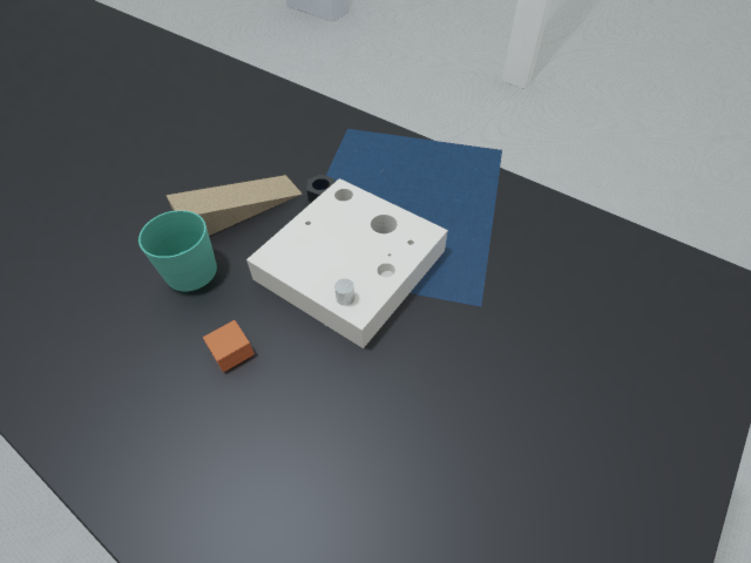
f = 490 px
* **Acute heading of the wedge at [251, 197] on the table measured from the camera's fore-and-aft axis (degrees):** 56
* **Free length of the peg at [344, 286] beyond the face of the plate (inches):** 0.9
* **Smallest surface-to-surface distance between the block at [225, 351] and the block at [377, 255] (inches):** 2.5
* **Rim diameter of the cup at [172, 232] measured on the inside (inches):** 2.8
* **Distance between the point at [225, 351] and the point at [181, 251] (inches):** 7.2
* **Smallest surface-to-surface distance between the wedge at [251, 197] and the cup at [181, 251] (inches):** 0.5
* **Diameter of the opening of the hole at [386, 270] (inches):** 0.8
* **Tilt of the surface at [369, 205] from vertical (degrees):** 90
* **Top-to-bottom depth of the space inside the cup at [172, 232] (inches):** 2.5
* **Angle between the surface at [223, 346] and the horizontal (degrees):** 0
